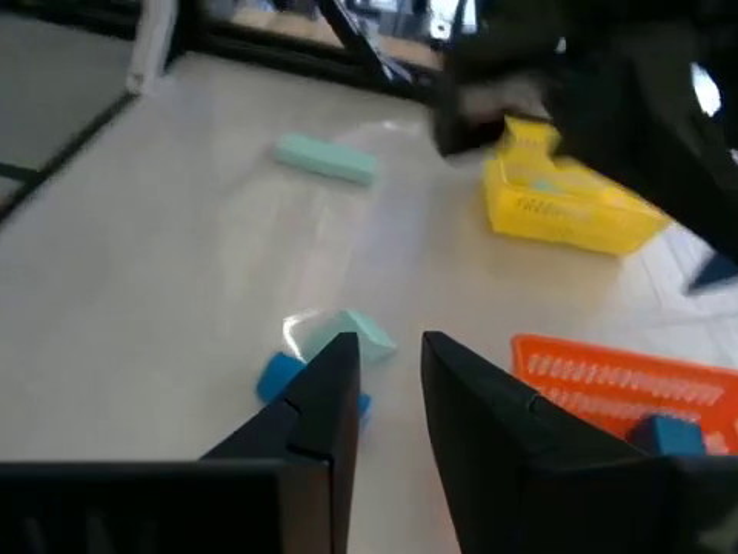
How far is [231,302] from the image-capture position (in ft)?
1.090

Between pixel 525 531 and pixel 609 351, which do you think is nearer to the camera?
pixel 525 531

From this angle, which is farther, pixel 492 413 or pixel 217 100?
pixel 217 100

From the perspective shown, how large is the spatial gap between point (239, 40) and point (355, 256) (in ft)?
1.163

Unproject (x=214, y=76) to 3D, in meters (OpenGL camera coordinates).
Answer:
(-0.170, 0.221, -0.542)

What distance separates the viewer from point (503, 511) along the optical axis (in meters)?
0.069

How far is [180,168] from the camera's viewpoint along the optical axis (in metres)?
0.420

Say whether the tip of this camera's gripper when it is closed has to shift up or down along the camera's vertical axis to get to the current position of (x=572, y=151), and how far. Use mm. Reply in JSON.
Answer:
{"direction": "up", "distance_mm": 66}

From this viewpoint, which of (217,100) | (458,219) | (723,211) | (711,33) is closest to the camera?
(723,211)

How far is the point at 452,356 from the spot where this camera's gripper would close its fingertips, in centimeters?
1.7

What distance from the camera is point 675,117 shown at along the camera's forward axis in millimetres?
158

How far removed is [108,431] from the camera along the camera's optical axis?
259mm

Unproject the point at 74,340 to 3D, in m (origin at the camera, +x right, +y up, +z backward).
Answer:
(-0.176, -0.038, -0.292)

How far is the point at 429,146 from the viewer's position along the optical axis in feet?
1.685

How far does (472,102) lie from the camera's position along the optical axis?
0.186 meters

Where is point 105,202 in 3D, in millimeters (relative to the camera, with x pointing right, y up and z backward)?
(-203, 57, -377)

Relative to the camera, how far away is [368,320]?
0.320 meters

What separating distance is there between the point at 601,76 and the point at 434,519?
0.217 metres

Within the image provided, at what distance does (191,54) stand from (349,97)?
0.634ft

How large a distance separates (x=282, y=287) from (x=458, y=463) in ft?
0.906

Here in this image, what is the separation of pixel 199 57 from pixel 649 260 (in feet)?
1.697

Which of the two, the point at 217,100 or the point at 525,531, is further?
the point at 217,100

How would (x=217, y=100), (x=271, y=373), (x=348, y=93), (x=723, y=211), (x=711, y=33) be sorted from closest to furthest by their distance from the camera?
(x=723, y=211) → (x=711, y=33) → (x=271, y=373) → (x=217, y=100) → (x=348, y=93)

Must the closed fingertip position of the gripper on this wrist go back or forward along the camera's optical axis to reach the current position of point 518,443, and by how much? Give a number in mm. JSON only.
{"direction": "back", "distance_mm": 45}

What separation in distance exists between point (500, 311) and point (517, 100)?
0.202 metres

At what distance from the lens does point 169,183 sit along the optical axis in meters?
0.405

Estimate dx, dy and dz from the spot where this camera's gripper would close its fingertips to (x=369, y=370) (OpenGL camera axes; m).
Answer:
(-0.007, -0.040, -0.206)
